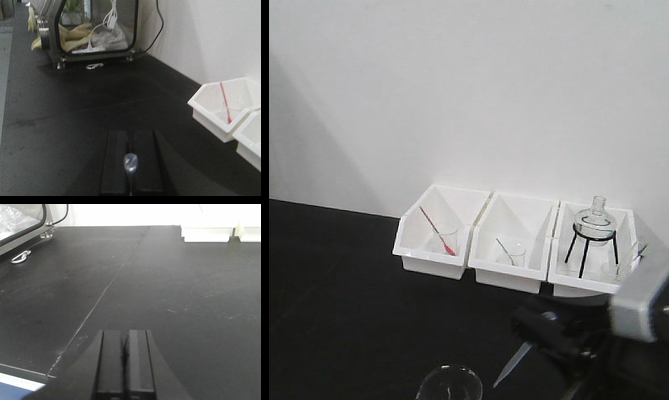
viewer distance to the metal clip at (94, 65) (metres) = 1.02
deeper object, point (153, 62) vs point (122, 128) = point (153, 62)
nearer to lens (point (242, 188) / point (84, 27)) = point (242, 188)
point (175, 129) distance to camera (metres) = 0.61
sensor-to-point (85, 66) distance (metres) = 1.02
point (167, 48) camera range (metres) = 1.07
